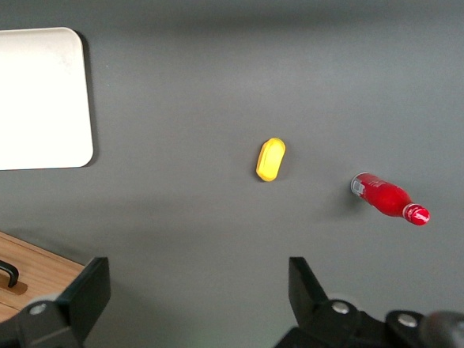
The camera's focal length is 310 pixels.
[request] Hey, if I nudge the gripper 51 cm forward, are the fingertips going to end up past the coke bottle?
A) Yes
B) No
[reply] A
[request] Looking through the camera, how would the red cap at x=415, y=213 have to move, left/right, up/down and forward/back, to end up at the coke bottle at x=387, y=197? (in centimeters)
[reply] 1.1 cm left / 1.7 cm up / 5.0 cm forward
